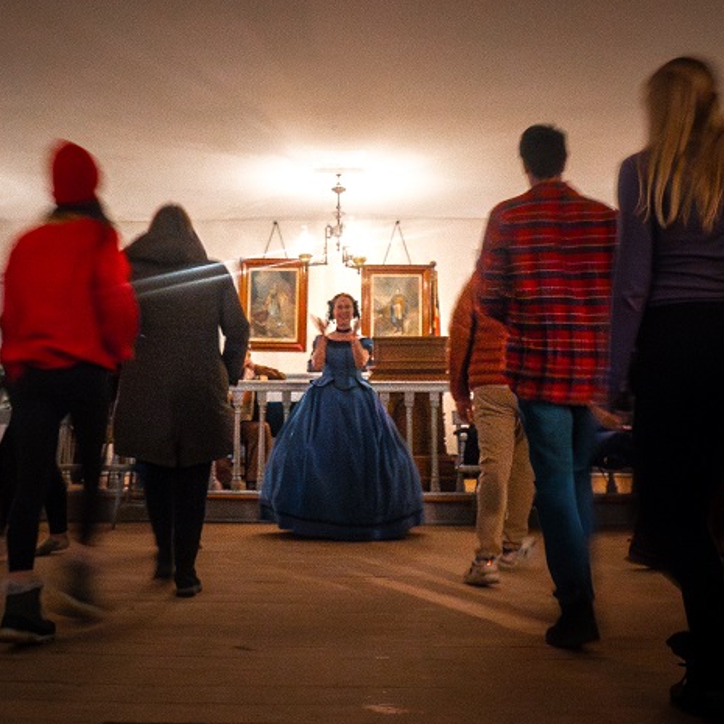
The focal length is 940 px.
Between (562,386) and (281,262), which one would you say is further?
(281,262)

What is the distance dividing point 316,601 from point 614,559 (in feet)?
5.91

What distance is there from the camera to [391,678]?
2.09 meters

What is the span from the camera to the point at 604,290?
8.22 feet

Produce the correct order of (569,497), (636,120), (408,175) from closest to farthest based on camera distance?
(569,497) → (636,120) → (408,175)

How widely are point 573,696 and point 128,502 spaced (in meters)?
4.69

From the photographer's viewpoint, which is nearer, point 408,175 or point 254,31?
point 254,31

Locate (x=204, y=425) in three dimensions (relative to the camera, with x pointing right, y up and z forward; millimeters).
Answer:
(-522, -210, 3112)

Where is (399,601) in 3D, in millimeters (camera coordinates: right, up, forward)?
(121, -777, 3082)

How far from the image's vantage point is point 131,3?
5479 mm

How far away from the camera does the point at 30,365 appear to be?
7.80ft

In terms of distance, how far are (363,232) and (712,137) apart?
9796 mm

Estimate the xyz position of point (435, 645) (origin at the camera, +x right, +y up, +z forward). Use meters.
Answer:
(0.19, -0.72, 2.41)

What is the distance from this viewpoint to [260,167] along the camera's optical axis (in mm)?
8977

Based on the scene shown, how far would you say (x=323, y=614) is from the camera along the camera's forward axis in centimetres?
286

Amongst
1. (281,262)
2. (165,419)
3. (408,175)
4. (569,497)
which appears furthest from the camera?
(281,262)

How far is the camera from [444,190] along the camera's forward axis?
10.0m

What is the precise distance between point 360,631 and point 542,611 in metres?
0.64

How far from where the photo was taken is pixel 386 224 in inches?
452

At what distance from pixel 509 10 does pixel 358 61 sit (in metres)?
1.17

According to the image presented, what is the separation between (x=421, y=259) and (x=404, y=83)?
4803 mm

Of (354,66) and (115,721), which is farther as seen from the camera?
(354,66)

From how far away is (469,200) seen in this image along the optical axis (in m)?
10.6
